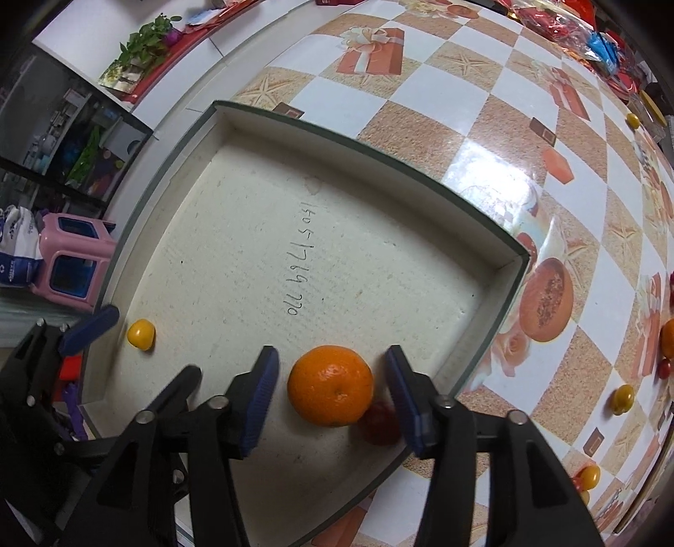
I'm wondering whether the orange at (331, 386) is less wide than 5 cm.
Yes
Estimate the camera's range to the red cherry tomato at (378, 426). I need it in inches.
The red cherry tomato at (378, 426) sits 4.2 in from the camera.
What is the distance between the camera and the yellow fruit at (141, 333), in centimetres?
The camera sees the yellow fruit at (141, 333) at a depth of 14.0 cm.
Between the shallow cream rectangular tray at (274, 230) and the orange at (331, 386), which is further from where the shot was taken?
Between the orange at (331, 386) and the shallow cream rectangular tray at (274, 230), the more distant from the lens is the shallow cream rectangular tray.
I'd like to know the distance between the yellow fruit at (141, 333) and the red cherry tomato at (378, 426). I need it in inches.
distance from the yellow fruit at (141, 333) to the red cherry tomato at (378, 426) is roughly 6.2 in
